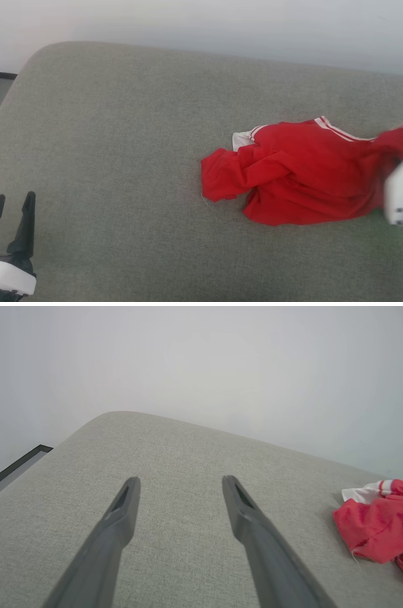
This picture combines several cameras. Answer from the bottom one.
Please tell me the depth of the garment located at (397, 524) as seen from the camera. 9.6 in
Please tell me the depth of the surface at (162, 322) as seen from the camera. 20.3 in
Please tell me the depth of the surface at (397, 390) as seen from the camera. 23.1 in
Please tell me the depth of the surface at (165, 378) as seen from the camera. 23.5 in
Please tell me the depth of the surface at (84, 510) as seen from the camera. 9.2 in
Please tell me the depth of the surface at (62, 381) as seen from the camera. 24.8 in
